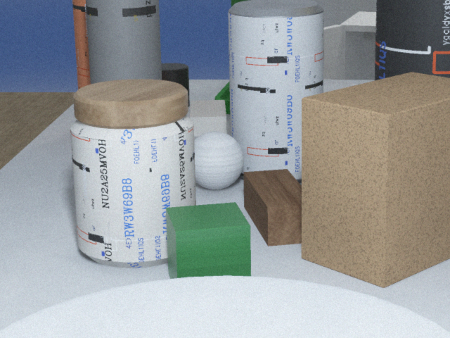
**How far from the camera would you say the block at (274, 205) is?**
575 mm

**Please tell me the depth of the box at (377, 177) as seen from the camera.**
504 mm

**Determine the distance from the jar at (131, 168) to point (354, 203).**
120 mm

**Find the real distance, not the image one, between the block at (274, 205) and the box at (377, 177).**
88 mm

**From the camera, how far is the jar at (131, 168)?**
529 mm

